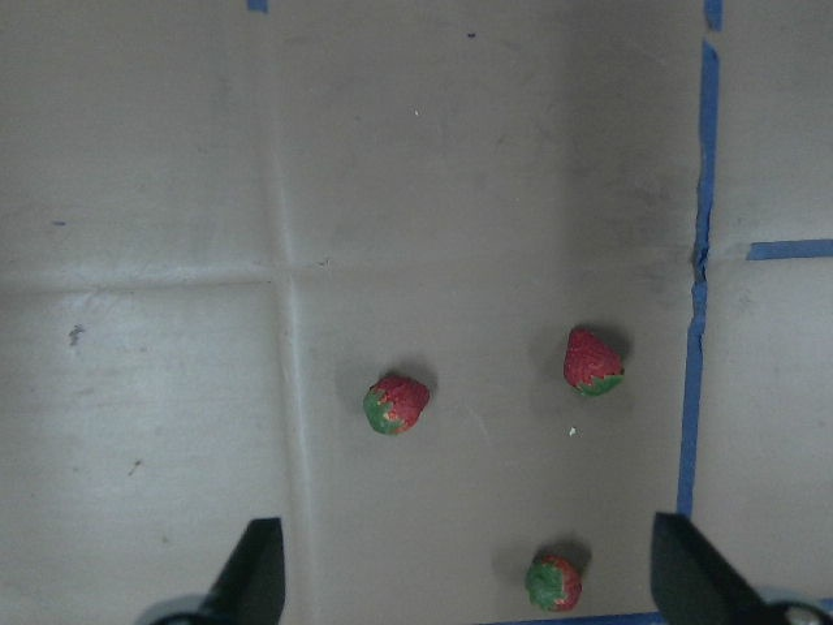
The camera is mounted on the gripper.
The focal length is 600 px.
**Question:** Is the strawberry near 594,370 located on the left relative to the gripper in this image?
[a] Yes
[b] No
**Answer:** [b] No

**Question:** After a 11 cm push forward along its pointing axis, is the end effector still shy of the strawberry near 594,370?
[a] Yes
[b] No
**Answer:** [a] Yes

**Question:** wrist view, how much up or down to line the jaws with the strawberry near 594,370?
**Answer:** Up 1.1 cm.

